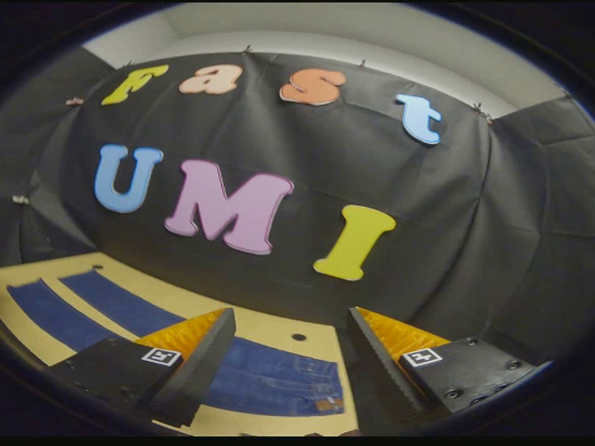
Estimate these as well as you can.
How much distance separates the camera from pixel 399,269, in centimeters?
~68.4 cm
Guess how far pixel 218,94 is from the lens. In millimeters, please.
~642 mm
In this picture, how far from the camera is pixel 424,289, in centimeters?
~68.4 cm
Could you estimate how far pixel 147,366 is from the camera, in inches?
~2.1 in
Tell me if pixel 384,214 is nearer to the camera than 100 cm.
yes
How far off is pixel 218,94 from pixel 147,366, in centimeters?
~85.0 cm
